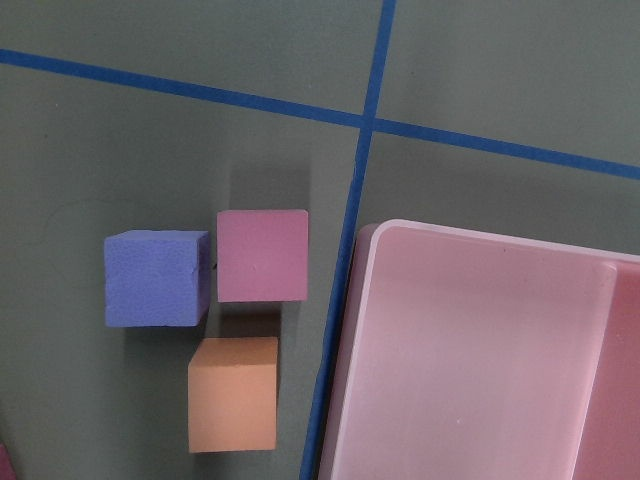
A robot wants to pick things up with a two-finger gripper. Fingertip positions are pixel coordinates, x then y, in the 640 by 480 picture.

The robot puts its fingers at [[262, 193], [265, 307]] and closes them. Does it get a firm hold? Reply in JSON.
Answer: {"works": true}

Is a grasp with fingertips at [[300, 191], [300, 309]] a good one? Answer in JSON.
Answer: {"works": true}

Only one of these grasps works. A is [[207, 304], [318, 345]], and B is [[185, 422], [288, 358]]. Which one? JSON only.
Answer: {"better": "B", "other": "slips"}

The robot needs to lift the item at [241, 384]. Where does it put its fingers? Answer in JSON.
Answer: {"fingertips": [[181, 391], [290, 388]]}

